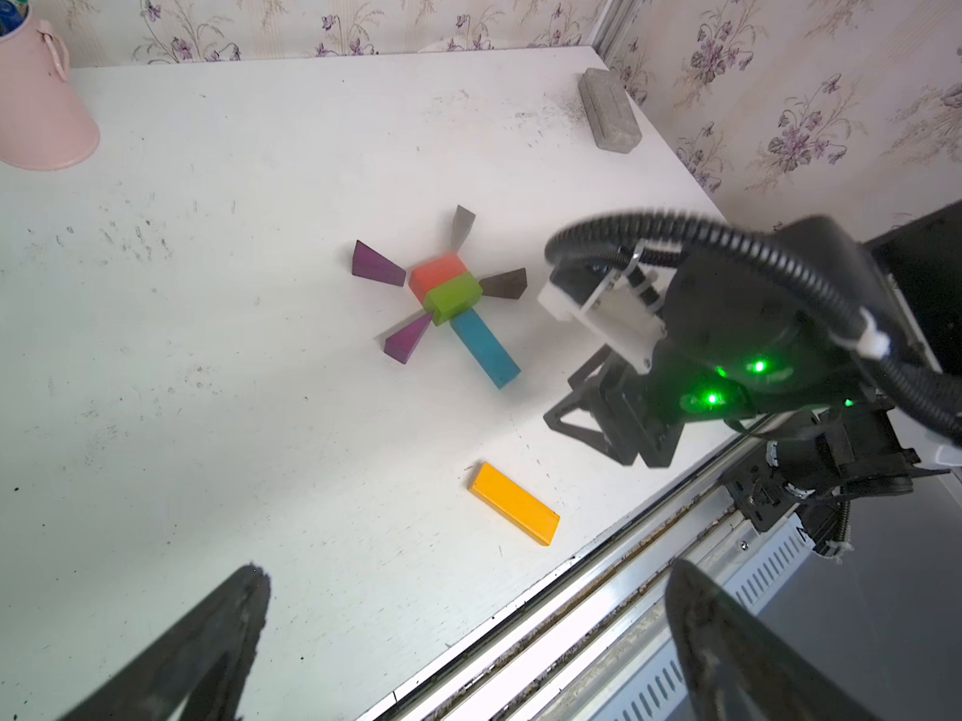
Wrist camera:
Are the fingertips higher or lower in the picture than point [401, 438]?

Lower

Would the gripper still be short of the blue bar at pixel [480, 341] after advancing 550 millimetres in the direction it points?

No

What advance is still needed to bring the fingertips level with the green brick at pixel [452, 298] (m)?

0.364 metres

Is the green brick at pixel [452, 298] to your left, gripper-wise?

Yes

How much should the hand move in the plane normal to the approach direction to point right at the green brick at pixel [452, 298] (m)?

0.017 metres left; 0.063 metres down

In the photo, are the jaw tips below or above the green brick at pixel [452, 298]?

Below

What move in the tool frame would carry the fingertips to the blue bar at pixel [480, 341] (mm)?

15 millimetres right; 109 millimetres down; 358 millimetres forward

